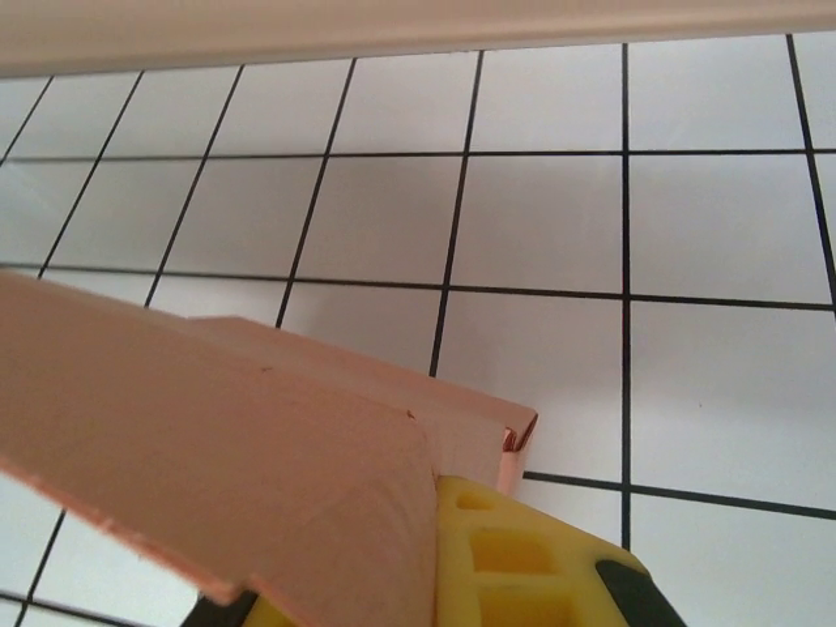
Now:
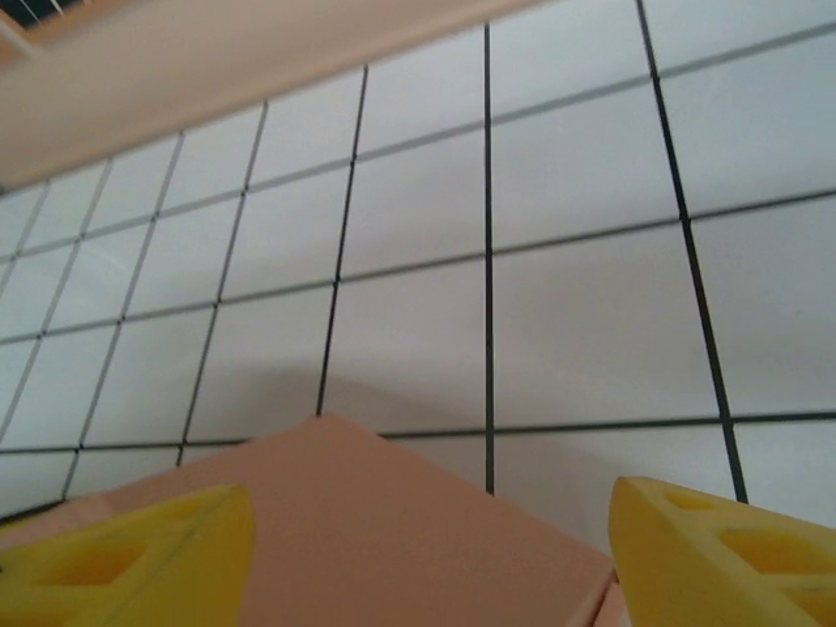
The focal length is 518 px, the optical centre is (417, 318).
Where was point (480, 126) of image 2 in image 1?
[458, 155]
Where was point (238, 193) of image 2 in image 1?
[197, 158]
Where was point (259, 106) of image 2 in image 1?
[234, 68]
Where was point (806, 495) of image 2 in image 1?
[676, 562]
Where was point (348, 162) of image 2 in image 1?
[320, 156]
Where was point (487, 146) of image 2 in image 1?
[462, 178]
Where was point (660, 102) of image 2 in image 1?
[625, 179]
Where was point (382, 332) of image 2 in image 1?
[329, 342]
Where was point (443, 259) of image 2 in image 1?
[401, 282]
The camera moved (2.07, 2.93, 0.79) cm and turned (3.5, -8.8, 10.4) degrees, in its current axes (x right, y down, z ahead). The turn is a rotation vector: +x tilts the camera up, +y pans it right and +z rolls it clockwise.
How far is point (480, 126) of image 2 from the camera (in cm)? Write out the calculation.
In image 1: (458, 155)
Lens distortion: small
Corrected for the turn = (458, 155) rotated by (-3.5, 8.8, -10.4) degrees = (510, 174)
Shift in y = 174 - 126 = 48 px
Pixels from centre = 174 - 318 = -144 px
Depth = (focal length × move down - pixels from centre × move ahead) / shift = (518 × 2.93 - (-144) × 0.79) / 48 = (1517.74 - (-113.76)) / 48 = 1631.5 / 48 = 34.0 cm
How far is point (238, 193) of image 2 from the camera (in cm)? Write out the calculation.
In image 1: (197, 158)
Lens distortion: small
Corrected for the turn = (197, 158) rotated by (-3.5, 8.8, -10.4) degrees = (268, 232)
Shift in y = 232 - 193 = 39 px
Pixels from centre = 232 - 318 = -86 px
Depth = (focal length × move down - pixels from centre × move ahead) / shift = (518 × 2.93 - (-86) × 0.79) / 39 = (1517.74 - (-67.94)) / 39 = 1585.68 / 39 = 40.7 cm
